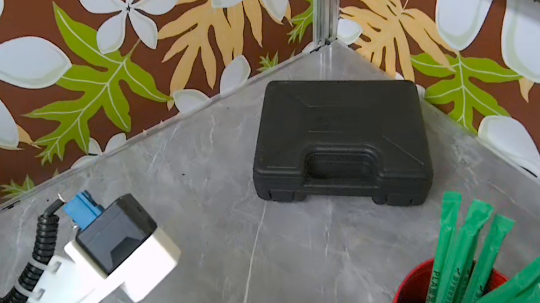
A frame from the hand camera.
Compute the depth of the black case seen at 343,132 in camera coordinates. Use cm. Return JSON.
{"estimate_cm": 56.4}

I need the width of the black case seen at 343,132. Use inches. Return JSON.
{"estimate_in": 8.9}

